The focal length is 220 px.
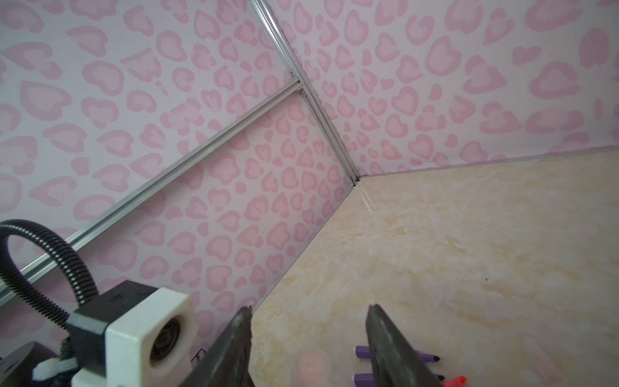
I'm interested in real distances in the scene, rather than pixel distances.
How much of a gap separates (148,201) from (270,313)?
399mm

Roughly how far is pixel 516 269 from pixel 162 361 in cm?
42.7

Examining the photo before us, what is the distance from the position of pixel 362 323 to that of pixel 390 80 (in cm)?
54.4

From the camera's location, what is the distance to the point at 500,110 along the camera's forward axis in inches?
17.95

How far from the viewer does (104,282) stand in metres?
0.491

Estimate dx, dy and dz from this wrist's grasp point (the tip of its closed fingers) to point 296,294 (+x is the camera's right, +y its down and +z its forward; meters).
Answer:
(-0.027, 0.183, 0.446)

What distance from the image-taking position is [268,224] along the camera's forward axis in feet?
2.317

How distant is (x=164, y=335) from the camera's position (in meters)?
0.109

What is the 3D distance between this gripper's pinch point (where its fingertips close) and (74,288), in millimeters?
151

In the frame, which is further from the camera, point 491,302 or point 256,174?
point 256,174

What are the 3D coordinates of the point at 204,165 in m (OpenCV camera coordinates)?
(-0.288, -0.074, 0.604)

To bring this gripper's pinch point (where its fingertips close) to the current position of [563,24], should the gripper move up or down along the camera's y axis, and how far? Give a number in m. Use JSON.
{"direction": "up", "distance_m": 0.302}

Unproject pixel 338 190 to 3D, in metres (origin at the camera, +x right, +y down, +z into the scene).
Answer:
(0.122, -0.014, 0.865)

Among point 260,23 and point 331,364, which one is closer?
point 331,364

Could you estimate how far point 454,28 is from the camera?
429 mm

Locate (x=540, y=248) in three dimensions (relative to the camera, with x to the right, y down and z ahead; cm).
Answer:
(33.9, 7.3, 31.4)

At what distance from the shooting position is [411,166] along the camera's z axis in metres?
0.688

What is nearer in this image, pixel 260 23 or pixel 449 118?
pixel 449 118

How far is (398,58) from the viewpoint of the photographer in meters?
0.527

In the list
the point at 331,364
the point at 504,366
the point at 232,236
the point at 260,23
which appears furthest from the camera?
the point at 260,23

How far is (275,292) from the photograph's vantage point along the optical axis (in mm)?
590

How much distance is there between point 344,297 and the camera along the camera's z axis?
0.448 m

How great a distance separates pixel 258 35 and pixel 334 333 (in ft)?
2.605

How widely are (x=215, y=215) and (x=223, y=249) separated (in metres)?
0.094

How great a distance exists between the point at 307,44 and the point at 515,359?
779 millimetres

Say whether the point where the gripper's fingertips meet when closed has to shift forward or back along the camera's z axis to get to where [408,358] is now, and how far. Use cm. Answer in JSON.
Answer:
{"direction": "back", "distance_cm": 3.0}

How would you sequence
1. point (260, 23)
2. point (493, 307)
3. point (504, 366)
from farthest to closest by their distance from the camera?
point (260, 23) → point (493, 307) → point (504, 366)
